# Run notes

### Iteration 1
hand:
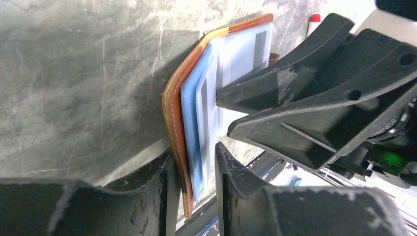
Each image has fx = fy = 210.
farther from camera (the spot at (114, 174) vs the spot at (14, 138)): the spot at (114, 174)
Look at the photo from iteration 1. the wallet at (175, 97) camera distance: 111 mm
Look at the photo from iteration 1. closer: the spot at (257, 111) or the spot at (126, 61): the spot at (126, 61)

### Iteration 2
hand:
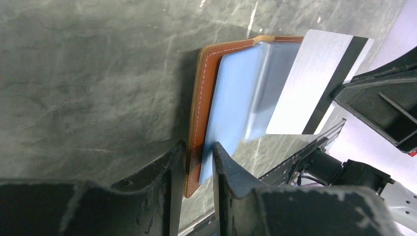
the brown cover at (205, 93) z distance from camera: 122 mm
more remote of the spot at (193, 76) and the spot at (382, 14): the spot at (382, 14)
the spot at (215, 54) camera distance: 114 mm
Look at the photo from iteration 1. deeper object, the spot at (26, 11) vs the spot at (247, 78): the spot at (247, 78)
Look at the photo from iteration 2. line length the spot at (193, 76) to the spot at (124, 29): 51 mm
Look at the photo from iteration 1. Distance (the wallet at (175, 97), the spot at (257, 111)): 96 mm
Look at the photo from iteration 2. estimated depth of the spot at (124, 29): 93 mm
